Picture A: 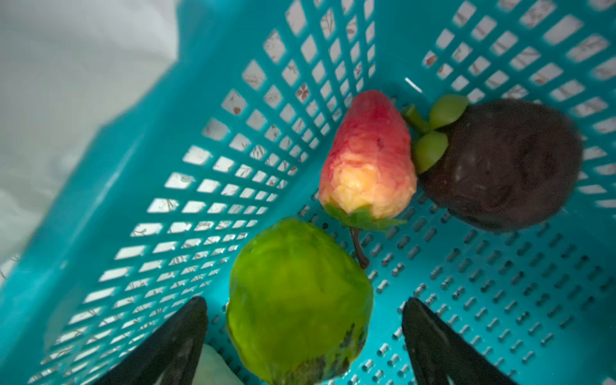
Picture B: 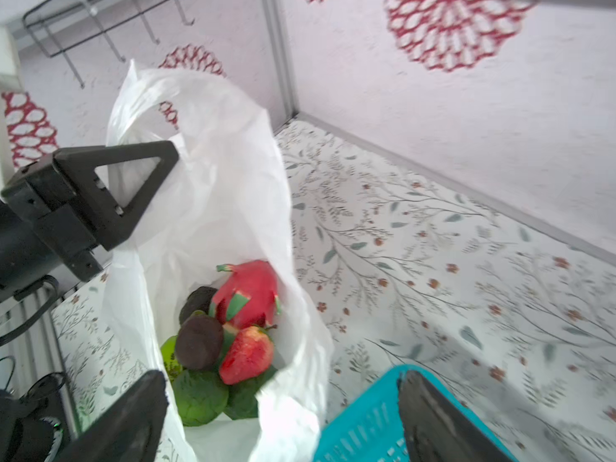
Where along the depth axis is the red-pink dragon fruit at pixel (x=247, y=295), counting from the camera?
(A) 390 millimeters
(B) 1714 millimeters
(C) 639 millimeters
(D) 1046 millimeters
A
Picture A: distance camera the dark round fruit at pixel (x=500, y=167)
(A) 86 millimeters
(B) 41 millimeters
A
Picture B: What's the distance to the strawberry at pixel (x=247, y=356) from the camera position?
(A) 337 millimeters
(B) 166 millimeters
A
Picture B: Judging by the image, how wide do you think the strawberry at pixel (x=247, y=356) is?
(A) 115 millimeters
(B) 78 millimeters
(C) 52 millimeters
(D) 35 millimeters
C
